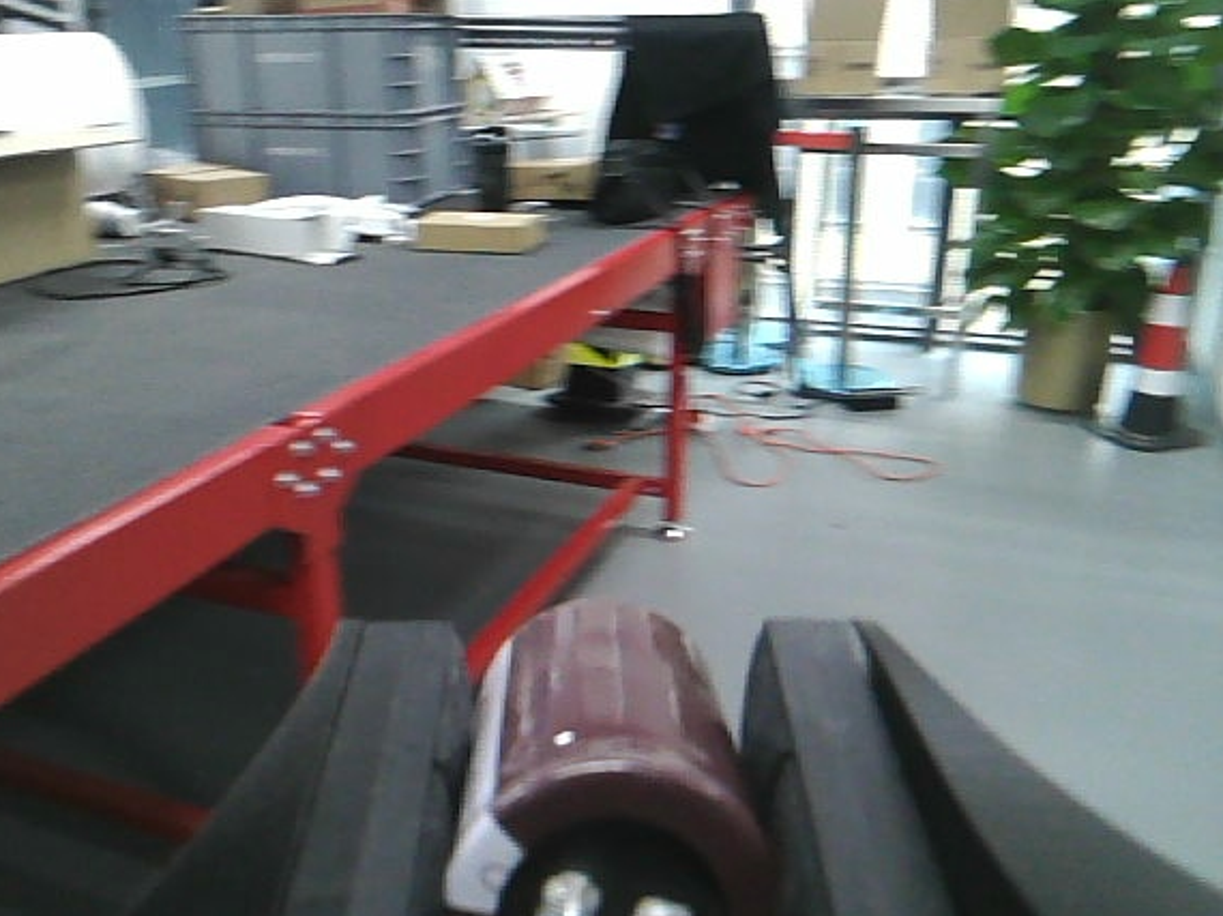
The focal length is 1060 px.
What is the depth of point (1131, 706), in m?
1.88
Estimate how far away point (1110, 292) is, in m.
2.93
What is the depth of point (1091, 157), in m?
2.86
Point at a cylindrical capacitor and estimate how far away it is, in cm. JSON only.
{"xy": [616, 754], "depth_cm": 9.0}
